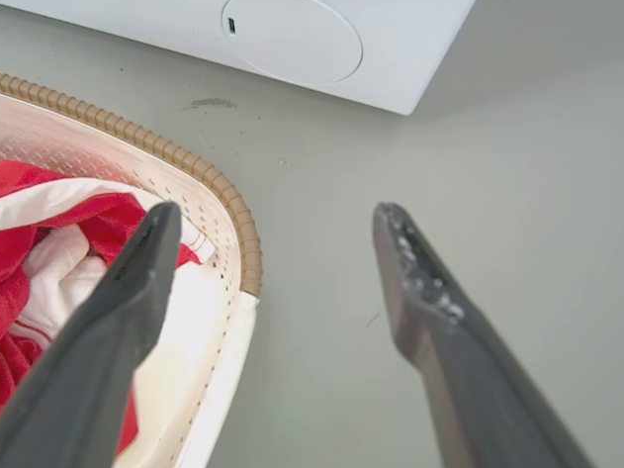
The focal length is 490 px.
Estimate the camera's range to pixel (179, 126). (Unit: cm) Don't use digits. forty-five centimetres
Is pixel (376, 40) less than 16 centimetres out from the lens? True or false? false
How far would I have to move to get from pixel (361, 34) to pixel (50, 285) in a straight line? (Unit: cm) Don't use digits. twenty-nine centimetres
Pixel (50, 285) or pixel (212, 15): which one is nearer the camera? pixel (50, 285)
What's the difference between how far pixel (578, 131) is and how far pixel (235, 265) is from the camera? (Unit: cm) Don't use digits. twenty-one centimetres
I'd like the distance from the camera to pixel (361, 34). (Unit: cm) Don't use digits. thirty-six centimetres
